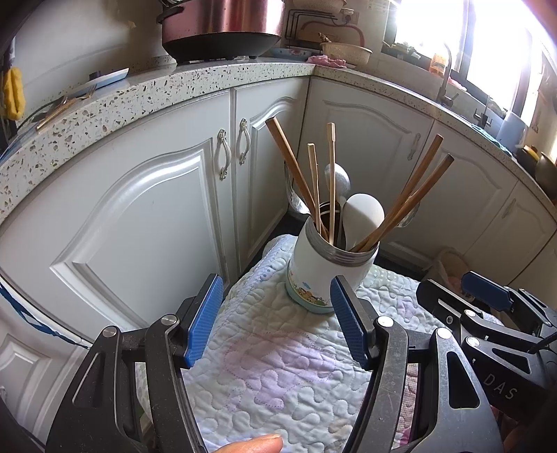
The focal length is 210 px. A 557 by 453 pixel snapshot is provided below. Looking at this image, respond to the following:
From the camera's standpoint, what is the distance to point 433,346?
0.06m

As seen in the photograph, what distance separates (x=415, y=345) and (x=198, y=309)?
0.303ft

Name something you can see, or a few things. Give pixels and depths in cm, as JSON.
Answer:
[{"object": "white utensil holder", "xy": [325, 275], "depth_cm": 22.0}, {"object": "white spoon", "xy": [363, 212], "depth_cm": 23.1}, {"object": "speckled countertop", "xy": [174, 86], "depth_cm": 19.7}, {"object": "quilted cloth", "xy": [278, 369], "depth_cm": 22.0}]

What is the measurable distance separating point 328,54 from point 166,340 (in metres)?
1.07

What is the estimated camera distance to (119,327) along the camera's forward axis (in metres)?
0.27

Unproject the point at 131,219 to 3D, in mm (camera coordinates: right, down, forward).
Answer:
(-198, -13, 249)

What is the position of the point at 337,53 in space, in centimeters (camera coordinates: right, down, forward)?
(27.1, -76.3, 67.9)

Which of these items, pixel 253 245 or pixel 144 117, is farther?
pixel 253 245

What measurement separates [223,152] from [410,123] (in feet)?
2.01

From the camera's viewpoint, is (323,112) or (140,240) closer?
(140,240)

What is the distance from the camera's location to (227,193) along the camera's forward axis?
47.7 centimetres

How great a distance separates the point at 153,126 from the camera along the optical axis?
0.709 ft

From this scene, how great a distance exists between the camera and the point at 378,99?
0.56 metres

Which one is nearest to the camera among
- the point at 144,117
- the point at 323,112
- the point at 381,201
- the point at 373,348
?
the point at 373,348

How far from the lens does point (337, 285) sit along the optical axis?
0.356ft

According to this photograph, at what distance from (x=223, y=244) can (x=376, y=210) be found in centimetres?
42.5

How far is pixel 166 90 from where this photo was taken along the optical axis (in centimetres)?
19.0

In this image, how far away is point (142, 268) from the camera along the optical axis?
29.8 centimetres
